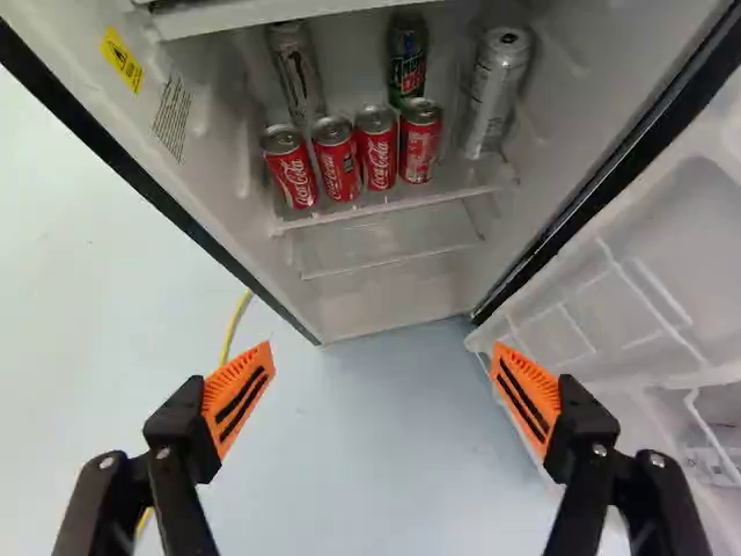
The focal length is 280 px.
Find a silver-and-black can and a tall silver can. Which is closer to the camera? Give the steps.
Silver-and-black can: pixel (296, 73), depth ≈ 39.8 cm
Tall silver can: pixel (497, 93), depth ≈ 35.7 cm
Compare the depths: 35.7 < 39.8
Closer to the camera: tall silver can
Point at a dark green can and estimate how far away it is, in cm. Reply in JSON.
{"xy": [408, 58], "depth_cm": 43.3}
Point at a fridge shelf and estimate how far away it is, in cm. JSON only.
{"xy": [400, 203], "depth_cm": 43.1}
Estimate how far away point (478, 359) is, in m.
0.701
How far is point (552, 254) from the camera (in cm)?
40.6
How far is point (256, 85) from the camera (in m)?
0.463
